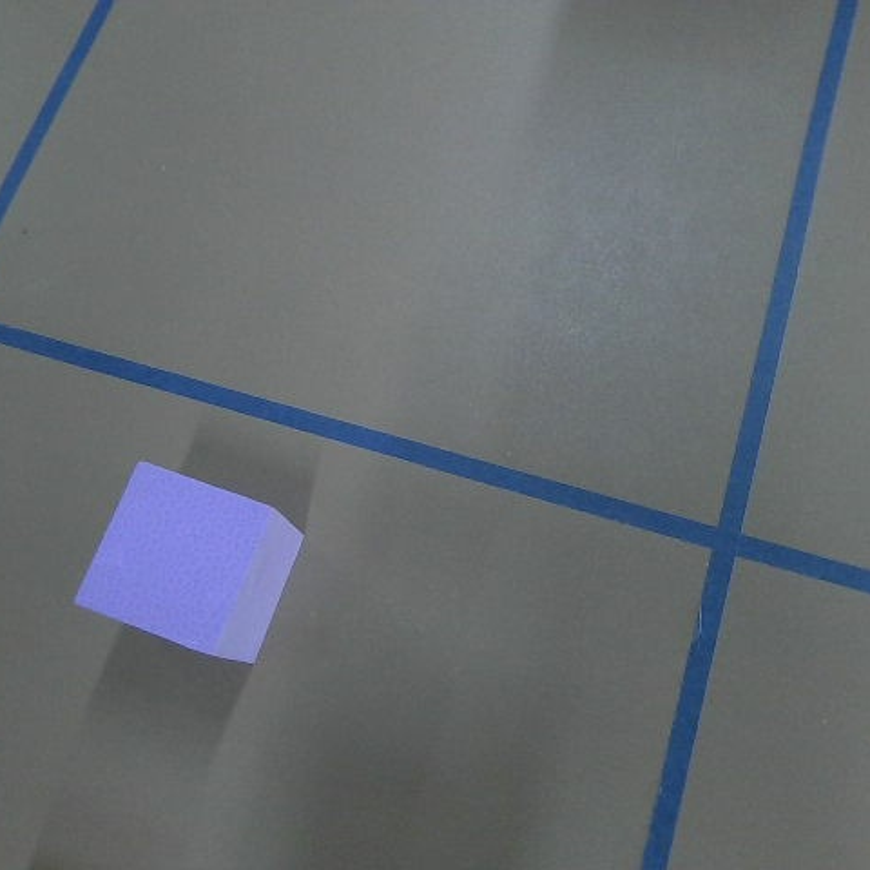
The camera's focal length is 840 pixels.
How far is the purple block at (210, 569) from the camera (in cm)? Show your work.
Actual size ≈ 7.8 cm
Edges: (108, 529), (278, 596)
Size in the image = sqrt((278 - 108)^2 + (596 - 529)^2) = 183 px
Depth = focal length * actual size / size in the image = 840 * 7.8 / 183 = 35.8 cm
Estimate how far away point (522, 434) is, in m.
0.394
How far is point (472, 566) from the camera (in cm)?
37.7
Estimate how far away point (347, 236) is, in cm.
43.1
